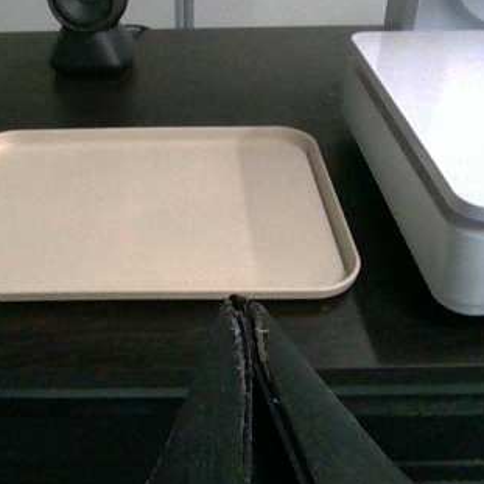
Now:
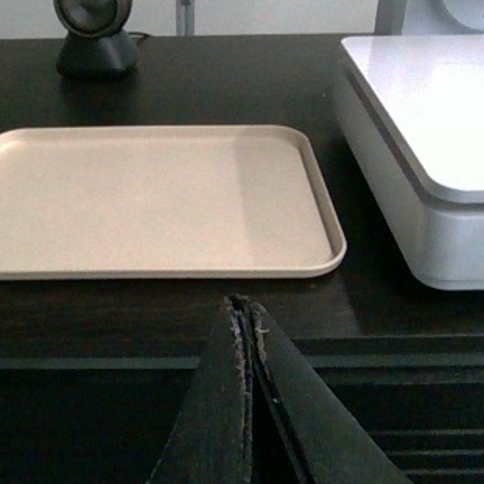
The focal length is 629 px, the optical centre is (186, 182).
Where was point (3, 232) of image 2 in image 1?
out of view
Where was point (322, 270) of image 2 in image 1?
[335, 290]
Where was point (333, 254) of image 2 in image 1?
[346, 272]
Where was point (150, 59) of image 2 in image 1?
[148, 54]
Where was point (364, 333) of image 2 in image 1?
[381, 362]
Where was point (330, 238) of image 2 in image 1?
[342, 255]
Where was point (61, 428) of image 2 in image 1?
[53, 461]
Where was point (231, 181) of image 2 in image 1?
[234, 188]
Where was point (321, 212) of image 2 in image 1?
[331, 223]
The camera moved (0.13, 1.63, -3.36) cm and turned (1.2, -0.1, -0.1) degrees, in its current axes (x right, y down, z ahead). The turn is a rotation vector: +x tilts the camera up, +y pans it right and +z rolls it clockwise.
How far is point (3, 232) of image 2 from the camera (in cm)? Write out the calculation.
Match in image 1: out of view, so can't triangulate
Estimated depth ≈ 48.5 cm
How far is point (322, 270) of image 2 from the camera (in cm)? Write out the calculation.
Match in image 1: (335, 290)
Lens distortion: small
With the camera's turn undone = (335, 290) rotated by (-1.2, 0.1, 0.1) degrees = (337, 304)
Parallax in y = 304 - 270 = 34 px
Pixels from centre = 304 - 182 = 122 px
Depth = (focal length × move down - pixels from centre × move ahead) / parallax = (629 × 1.63 - 122 × (-3.36)) / 34 = (1025.27 - (-409.92)) / 34 = 1435.19 / 34 = 42.2 cm
